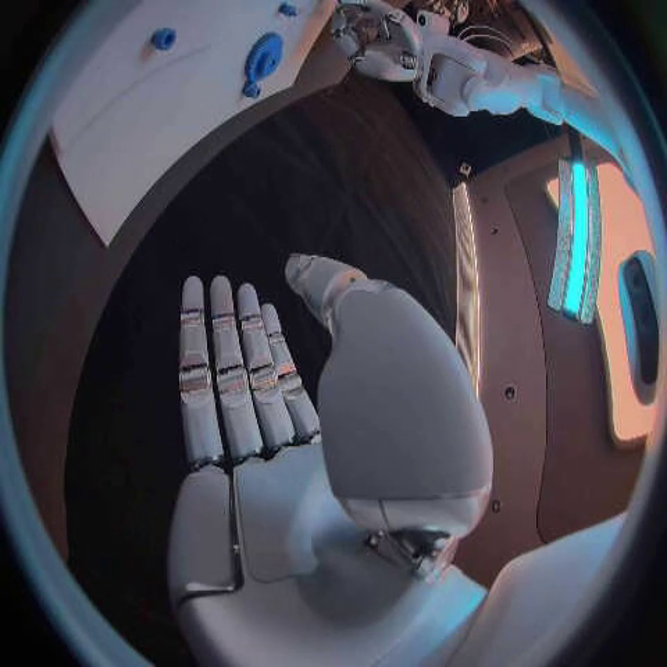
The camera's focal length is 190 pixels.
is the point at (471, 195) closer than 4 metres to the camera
Yes
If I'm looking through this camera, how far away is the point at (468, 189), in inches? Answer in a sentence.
The distance between the lens and the point at (468, 189) is 64.9 inches.
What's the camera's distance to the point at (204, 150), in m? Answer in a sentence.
The distance from the camera to the point at (204, 150) is 0.181 metres.
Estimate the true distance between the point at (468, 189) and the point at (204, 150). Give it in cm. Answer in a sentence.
The real-world distance between the point at (468, 189) and the point at (204, 150) is approximately 268.6 centimetres.
